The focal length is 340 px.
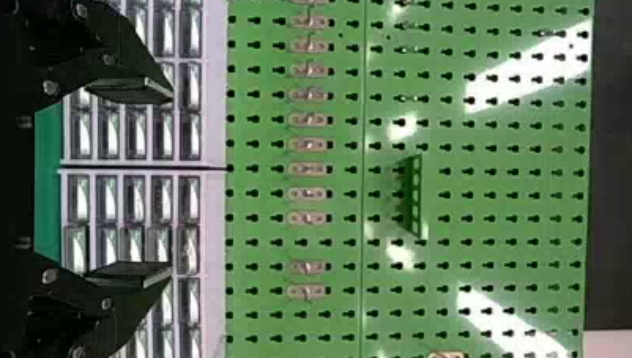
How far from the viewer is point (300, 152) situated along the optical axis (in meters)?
0.691

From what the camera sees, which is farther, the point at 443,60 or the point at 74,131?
the point at 443,60

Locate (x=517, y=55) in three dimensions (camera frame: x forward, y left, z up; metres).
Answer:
(0.721, -0.433, 0.264)

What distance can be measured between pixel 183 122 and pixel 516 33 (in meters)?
0.702

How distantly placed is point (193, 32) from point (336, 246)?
464 mm

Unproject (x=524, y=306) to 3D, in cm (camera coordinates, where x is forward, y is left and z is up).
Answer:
(71.6, -44.7, -27.5)

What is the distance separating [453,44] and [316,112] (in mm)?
321

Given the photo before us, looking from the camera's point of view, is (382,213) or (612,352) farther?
(612,352)

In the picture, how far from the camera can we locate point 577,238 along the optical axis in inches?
28.42

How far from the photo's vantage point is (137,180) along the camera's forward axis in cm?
52.4

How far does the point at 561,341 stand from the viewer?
721mm

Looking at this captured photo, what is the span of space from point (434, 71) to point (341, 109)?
0.210 meters

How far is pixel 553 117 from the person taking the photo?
0.716 m

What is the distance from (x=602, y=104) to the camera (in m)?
0.794

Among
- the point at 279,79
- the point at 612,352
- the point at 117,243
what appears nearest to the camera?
the point at 117,243

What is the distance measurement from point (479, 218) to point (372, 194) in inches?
9.12

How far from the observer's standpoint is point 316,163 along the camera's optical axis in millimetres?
693

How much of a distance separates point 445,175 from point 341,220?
0.236 metres

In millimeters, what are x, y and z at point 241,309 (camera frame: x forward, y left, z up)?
(688, 150, -266)

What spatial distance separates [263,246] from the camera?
68.9 cm

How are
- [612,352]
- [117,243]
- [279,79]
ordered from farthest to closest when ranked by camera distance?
[612,352] > [279,79] > [117,243]

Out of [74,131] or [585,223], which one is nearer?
[74,131]

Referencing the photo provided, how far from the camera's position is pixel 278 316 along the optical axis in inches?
27.79
